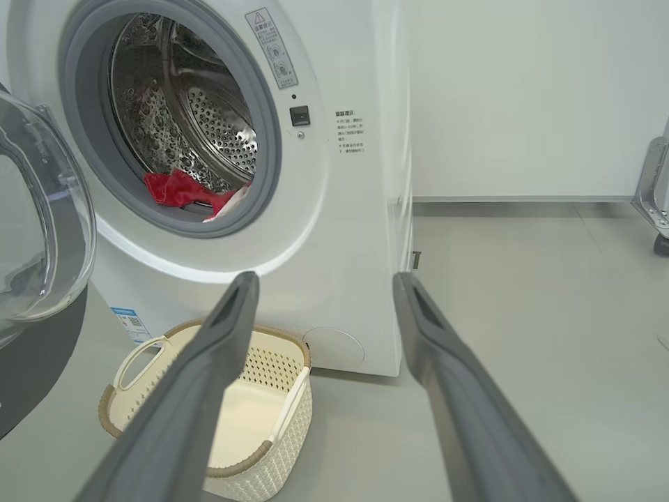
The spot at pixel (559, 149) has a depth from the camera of 848 mm.
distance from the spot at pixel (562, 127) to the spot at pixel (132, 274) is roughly 965 mm
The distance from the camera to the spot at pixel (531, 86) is 785 mm.
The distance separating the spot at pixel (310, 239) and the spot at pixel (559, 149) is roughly 725 mm.
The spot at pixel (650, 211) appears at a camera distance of 835 mm.
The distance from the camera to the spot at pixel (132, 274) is 566 mm.
